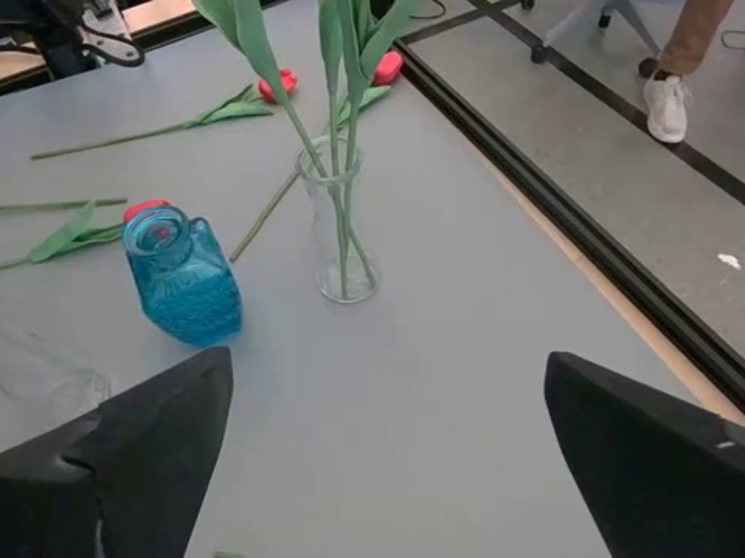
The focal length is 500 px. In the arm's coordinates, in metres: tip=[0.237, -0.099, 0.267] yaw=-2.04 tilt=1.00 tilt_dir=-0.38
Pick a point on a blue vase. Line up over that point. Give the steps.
Blue vase: pixel (183, 278)
Spot straight below the gripper: (419, 553)
Offset right in the image ≈ -0.146 m
Offset up in the image ≈ 0.156 m
Image right, in the arm's axes = (cos(yaw), sin(yaw)) = (cos(-2.04), sin(-2.04)) = (-0.452, -0.892)
Image up, in the arm's axes = (-sin(yaw), cos(yaw)) = (0.892, -0.452)
Move = offset right × image right + offset up × image up = -0.146 × (-0.452, -0.892) + 0.156 × (0.892, -0.452) = (0.205, 0.060) m
Target = tip + move = (0.237, -0.099) + (0.205, 0.060) = (0.442, -0.039) m
Length of the move = √(0.205² + 0.060²) = 0.214 m
Lined up before the move (within 0.02 m)? 0.214 ≥ 0.02, so no
